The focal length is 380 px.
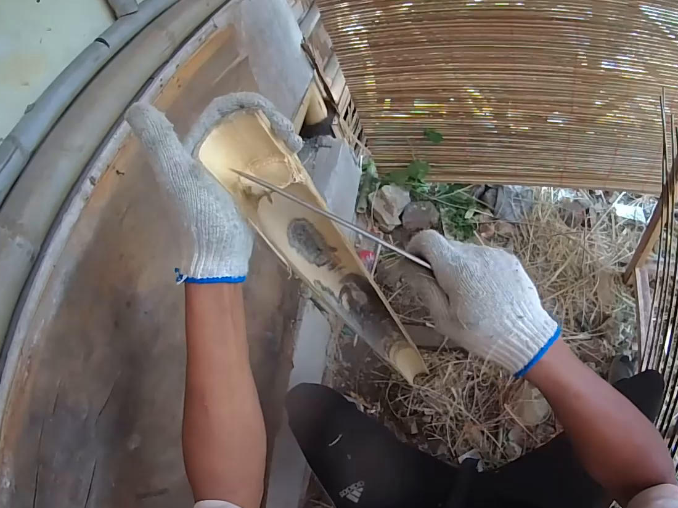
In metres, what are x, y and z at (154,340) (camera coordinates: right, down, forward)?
(-0.274, 0.124, 0.503)

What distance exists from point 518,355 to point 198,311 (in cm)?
25.8

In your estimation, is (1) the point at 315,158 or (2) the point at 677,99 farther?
(1) the point at 315,158

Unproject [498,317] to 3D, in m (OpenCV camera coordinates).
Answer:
(0.127, 0.051, 0.282)

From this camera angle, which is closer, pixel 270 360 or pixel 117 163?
pixel 117 163

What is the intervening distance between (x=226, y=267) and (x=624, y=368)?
1071 millimetres

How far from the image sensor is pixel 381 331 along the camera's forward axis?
675mm

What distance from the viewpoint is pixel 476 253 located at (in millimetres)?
301

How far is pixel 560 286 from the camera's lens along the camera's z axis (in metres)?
1.054

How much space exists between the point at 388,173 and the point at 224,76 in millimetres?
839

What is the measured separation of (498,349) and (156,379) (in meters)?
0.466

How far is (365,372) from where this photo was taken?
42.91 inches

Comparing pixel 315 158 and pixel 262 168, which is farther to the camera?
pixel 315 158

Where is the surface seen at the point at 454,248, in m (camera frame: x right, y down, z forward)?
(0.095, -0.005, 0.306)

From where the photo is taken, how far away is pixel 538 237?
117.5 centimetres

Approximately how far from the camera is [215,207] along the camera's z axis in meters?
0.248

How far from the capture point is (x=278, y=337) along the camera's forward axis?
854 millimetres

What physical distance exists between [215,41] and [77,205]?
0.450 m

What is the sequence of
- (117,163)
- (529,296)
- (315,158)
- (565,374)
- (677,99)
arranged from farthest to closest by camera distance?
(315,158) → (677,99) → (117,163) → (529,296) → (565,374)

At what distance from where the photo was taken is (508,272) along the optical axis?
0.295 metres

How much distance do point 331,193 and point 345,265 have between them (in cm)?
69.2

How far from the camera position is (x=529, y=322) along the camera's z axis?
28.1 cm

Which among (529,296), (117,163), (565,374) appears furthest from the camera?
(117,163)
